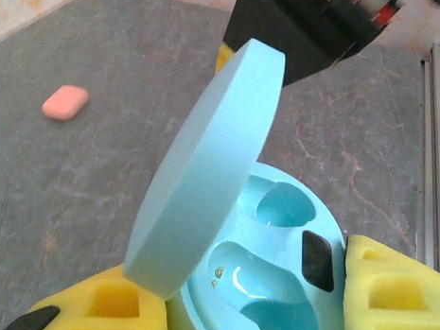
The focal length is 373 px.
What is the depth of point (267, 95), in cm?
6.8
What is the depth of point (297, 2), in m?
0.168
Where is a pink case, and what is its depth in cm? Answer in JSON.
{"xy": [65, 101], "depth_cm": 50.6}
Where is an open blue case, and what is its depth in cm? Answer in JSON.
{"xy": [268, 274], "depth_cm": 7.7}
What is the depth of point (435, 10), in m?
0.687
